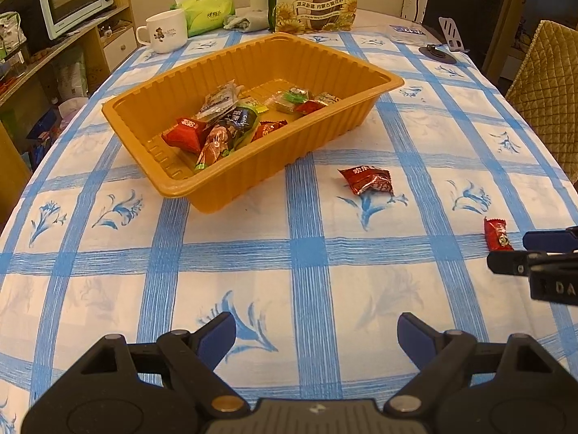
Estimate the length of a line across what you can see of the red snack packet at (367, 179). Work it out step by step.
True span ≈ 4.2 cm
Edges: (346, 180), (391, 179)
Span in pixels = √((391 - 346)² + (180 - 179)²) = 45 px
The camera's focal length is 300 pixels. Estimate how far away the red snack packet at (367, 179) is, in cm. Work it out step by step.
Depth = focal length · true span / span in pixels = 300 · 4.2 / 45 = 28.0 cm
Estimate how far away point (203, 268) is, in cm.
22.3
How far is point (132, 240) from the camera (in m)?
0.232
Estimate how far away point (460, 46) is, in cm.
48.4
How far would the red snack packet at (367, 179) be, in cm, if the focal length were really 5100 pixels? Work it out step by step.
Depth = focal length · true span / span in pixels = 5100 · 4.2 / 45 = 476.0 cm
